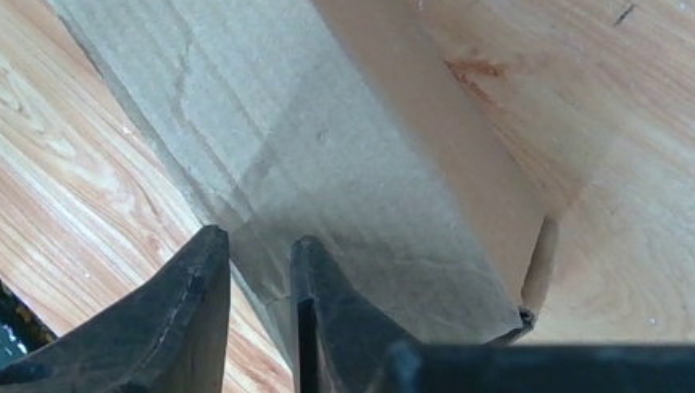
Determine whether point 15,37 or point 107,29 is closer to the camera. Answer: Pretty sure it's point 107,29.
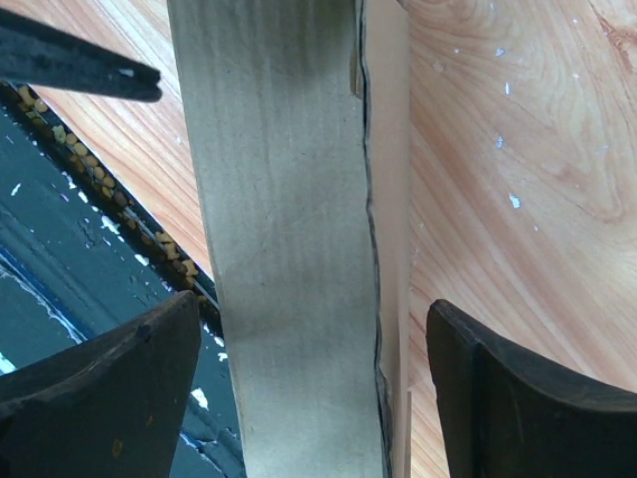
Determine whether point 148,75 or point 536,96 is closer to the camera. Answer: Pretty sure it's point 148,75.
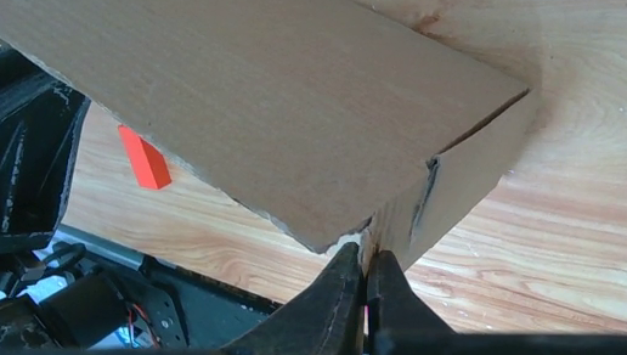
Determine whether point 156,65 or point 357,157 is closer to the camera. Answer: Pretty sure it's point 357,157.
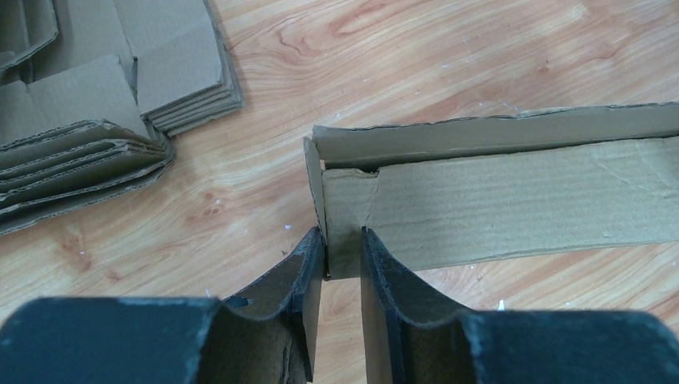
Determine whether point 429,165 or point 257,237 is closer to the camera. Answer: Pretty sure it's point 429,165.
